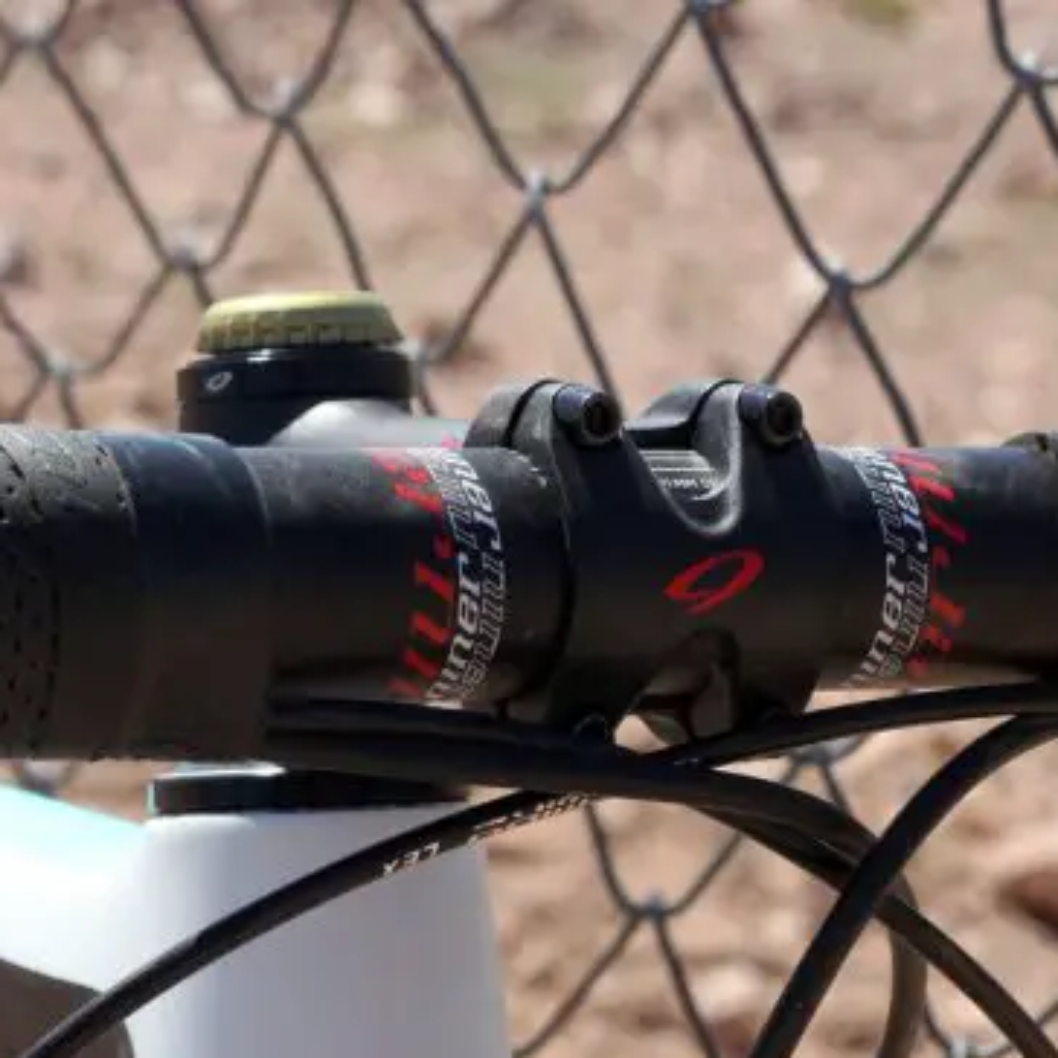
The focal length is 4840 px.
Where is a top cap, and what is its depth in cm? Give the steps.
Pixel: (297, 321)
Endpoints: (196, 329), (390, 318)
Apparent size = √((390 − 196)² + (329 − 318)²) = 194 px
Real size ≈ 3.3 cm
Depth = focal length × real size / apparent size = 4840 × 3.3 / 194 = 82.3 cm
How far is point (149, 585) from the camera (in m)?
0.687
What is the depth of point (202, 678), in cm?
69.5
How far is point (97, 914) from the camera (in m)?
0.859
